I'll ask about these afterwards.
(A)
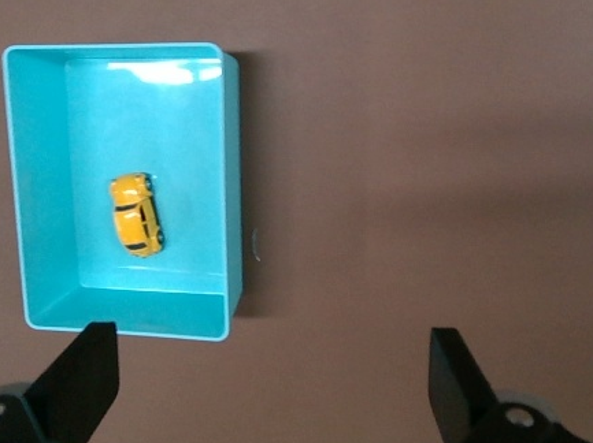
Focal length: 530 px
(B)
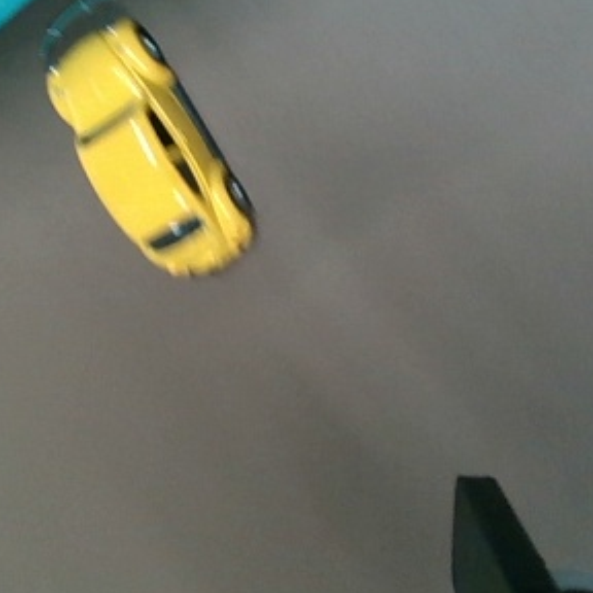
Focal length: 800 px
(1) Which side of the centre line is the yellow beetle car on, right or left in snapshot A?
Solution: Left
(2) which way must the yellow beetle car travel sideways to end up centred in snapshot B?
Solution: Right
